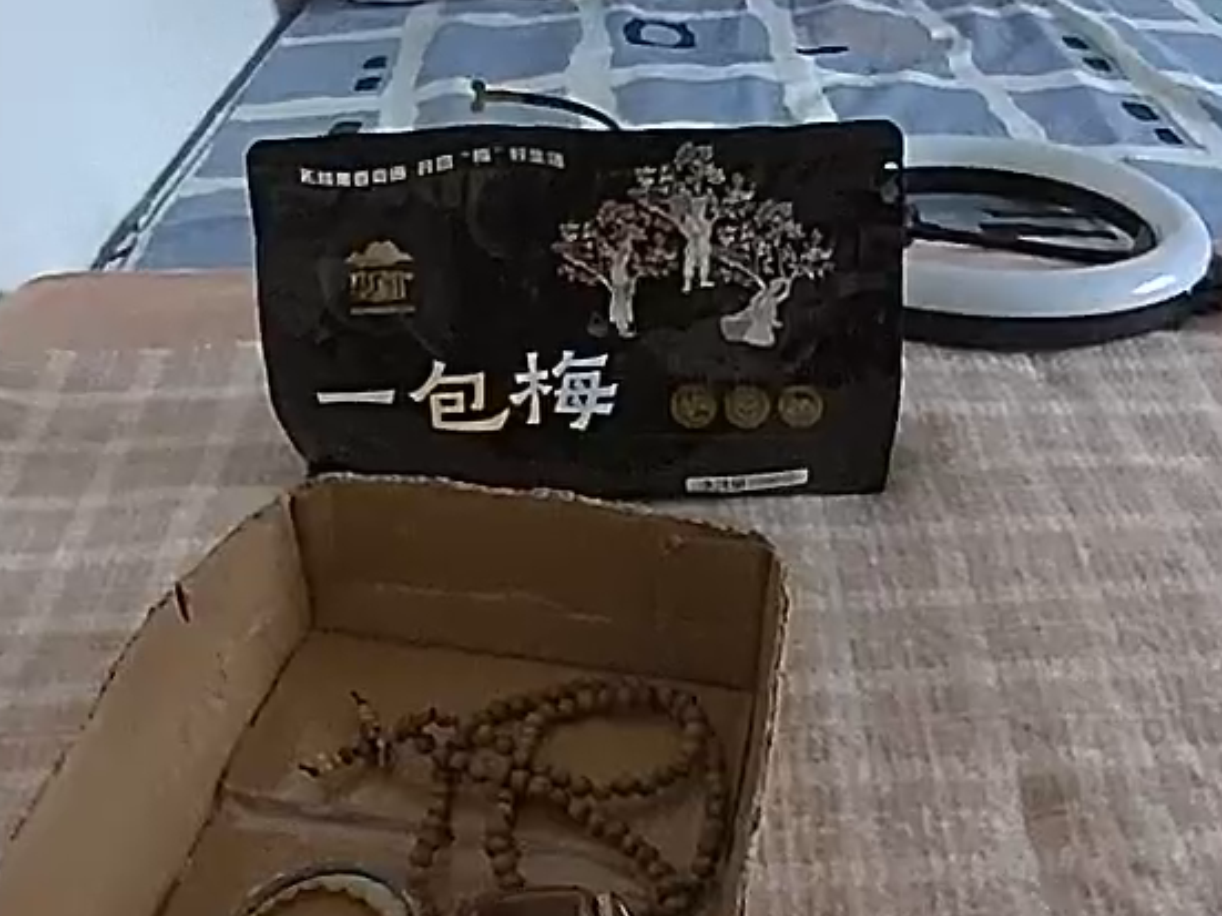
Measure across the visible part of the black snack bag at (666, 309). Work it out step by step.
True size ≈ 23.2 cm
Edges: (259, 314), (898, 307)
Size in the image = sqrt((898 - 259)^2 + (314 - 307)^2) = 639 px
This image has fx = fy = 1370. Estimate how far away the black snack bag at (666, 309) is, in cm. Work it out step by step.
Distance from the camera = focal length * true size / size in the image = 1370 * 23.2 / 639 = 49.7 cm
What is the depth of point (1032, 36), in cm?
102.7
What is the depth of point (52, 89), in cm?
73.5
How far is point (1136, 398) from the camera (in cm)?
55.8
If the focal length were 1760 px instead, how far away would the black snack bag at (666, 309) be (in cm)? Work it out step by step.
Distance from the camera = focal length * true size / size in the image = 1760 * 23.2 / 639 = 63.9 cm
